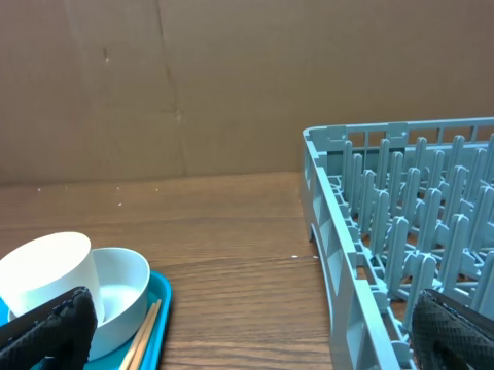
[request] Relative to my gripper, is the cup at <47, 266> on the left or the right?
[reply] left
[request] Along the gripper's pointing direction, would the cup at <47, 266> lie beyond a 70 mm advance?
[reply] yes
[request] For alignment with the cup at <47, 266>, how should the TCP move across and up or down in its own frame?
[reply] left: 168 mm; down: 103 mm
